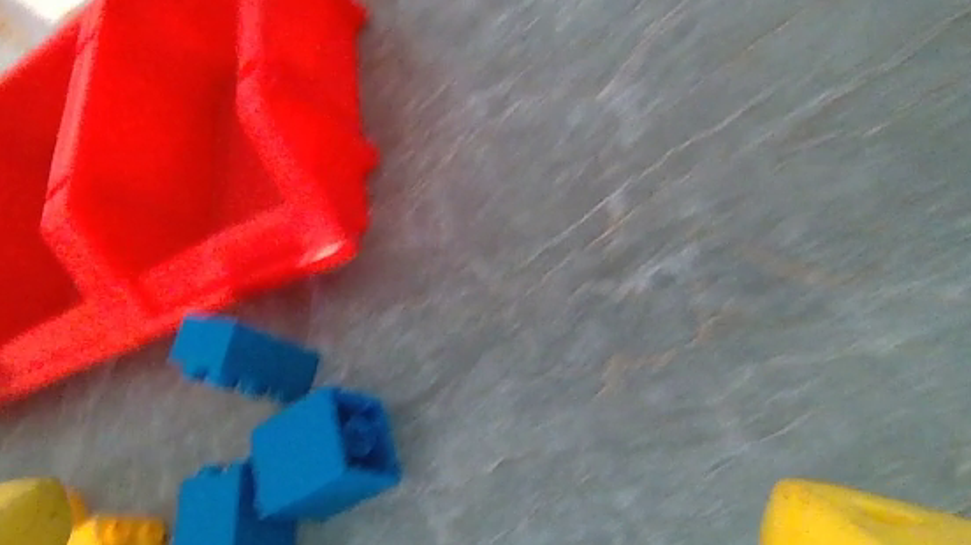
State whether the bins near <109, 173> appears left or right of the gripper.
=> left
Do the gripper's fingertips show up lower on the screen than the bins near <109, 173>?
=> yes
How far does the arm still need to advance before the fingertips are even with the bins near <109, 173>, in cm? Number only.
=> 22.7
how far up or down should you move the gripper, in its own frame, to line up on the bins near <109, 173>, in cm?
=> 3.0 down
